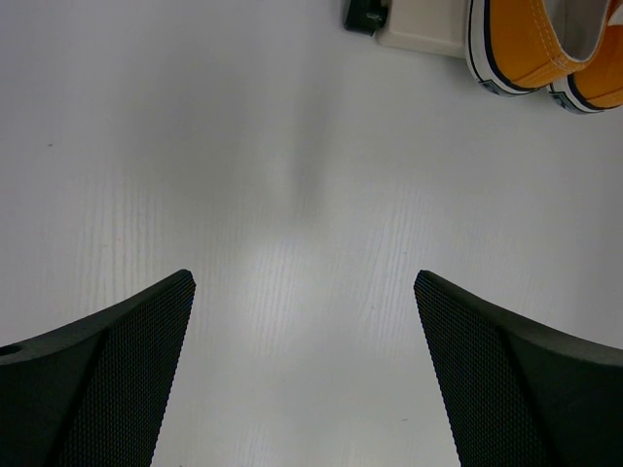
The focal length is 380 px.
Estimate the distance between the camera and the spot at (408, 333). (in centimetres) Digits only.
34.1
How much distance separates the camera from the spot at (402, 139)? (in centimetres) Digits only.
30.8
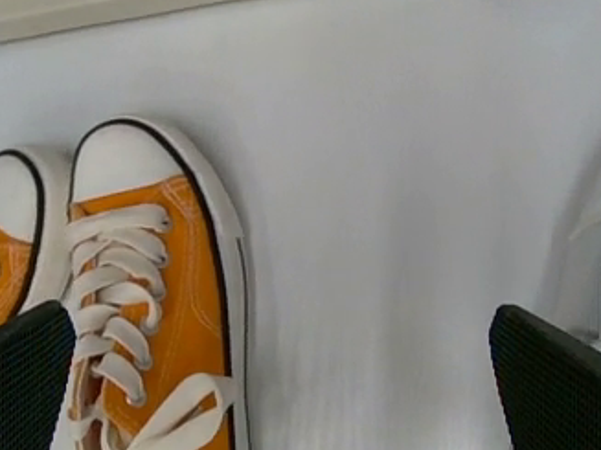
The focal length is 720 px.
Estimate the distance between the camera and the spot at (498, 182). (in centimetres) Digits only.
33.1
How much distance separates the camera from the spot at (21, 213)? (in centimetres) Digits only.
37.3
